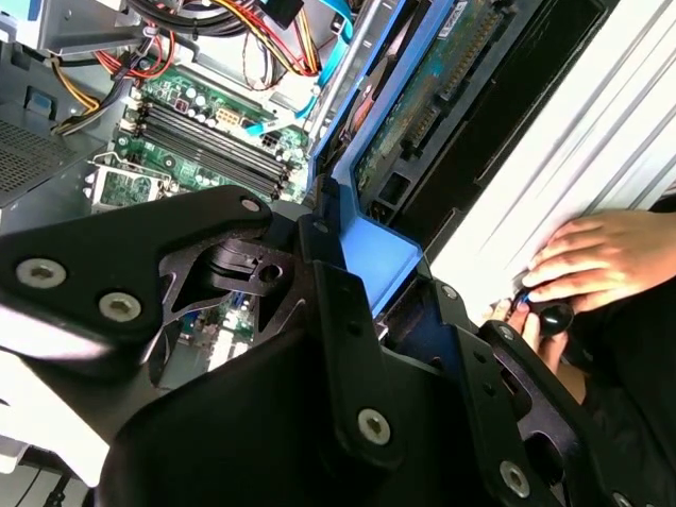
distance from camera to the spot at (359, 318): 87 millimeters
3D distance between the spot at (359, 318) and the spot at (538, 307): 428 millimeters
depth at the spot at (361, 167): 152 millimeters
